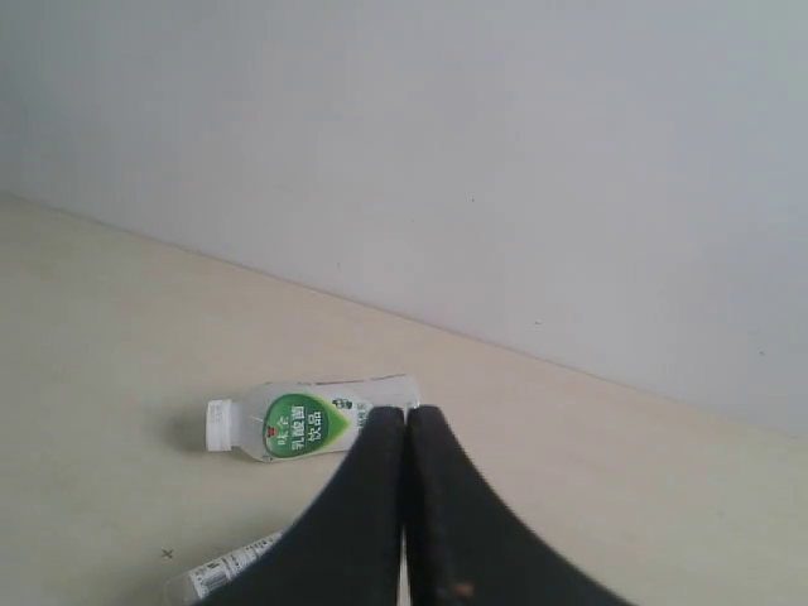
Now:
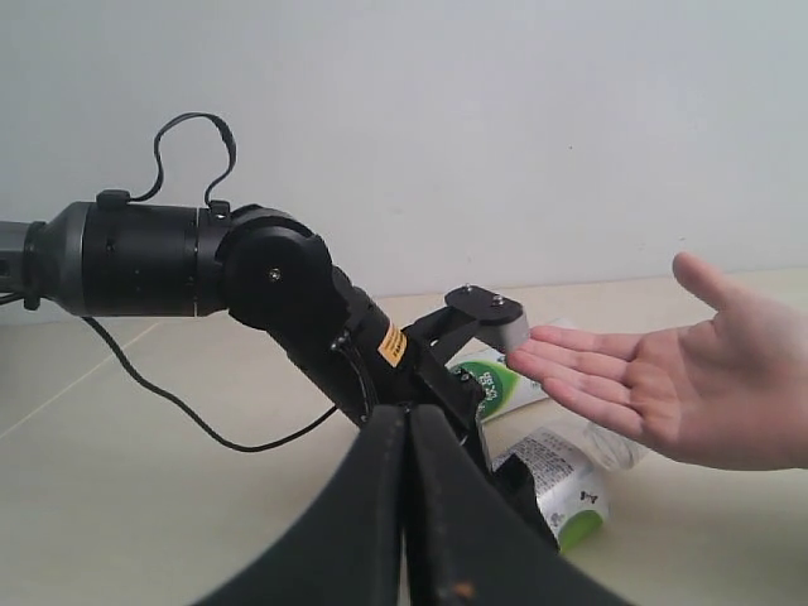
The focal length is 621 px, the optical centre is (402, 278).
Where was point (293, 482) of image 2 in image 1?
[66, 463]
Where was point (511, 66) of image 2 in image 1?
[449, 100]
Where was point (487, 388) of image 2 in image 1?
[313, 428]
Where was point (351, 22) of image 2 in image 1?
out of view
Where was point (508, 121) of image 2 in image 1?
[426, 151]
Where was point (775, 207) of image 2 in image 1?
[626, 326]
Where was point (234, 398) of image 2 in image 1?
[28, 331]
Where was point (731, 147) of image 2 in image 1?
[612, 260]
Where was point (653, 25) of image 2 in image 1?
[590, 124]
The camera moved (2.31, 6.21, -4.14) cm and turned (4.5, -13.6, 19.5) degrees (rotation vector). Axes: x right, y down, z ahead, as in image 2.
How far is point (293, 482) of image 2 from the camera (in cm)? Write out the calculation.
Same point in image 1: (66, 463)
Lens distortion: small
Without the rotation = (66, 463) rotated by (-4.5, 13.6, -19.5) degrees = (310, 573)
Shift in y = 573 - 482 = 91 px
Pixels from centre = 573 - 278 = 295 px
Depth = (focal length · move down - pixels from centre · move ahead) / shift = (621 · 6.21 - 295 · (-4.14)) / 91 = (3856.41 - (-1221.3)) / 91 = 5077.71 / 91 = 55.8 cm
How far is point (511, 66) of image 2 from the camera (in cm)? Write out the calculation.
Same point in image 1: (449, 100)
Lens distortion: small
Without the rotation = (449, 100) rotated by (-4.5, 13.6, -19.5) degrees = (541, 115)
Shift in y = 115 - 66 = 49 px
Pixels from centre = 115 - 278 = -163 px
Depth = (focal length · move down - pixels from centre · move ahead) / shift = (621 · 6.21 - (-163) · (-4.14)) / 49 = (3856.41 - 674.82) / 49 = 3181.59 / 49 = 64.9 cm
